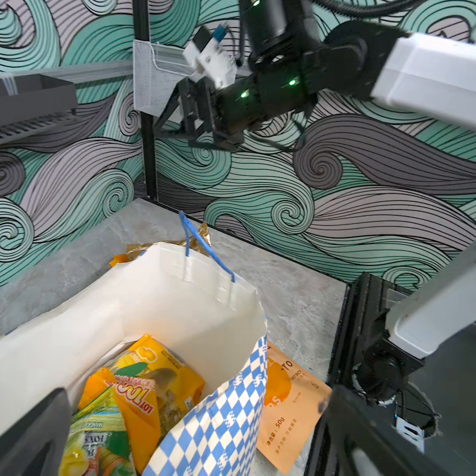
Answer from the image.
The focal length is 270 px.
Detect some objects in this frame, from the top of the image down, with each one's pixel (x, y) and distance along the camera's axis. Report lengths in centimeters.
- yellow snack bag: [179, 388], 41.2 cm
- yellow snack bag: [135, 398], 37.2 cm
- orange snack bag: [295, 400], 42.9 cm
- green snack bag: [98, 444], 33.2 cm

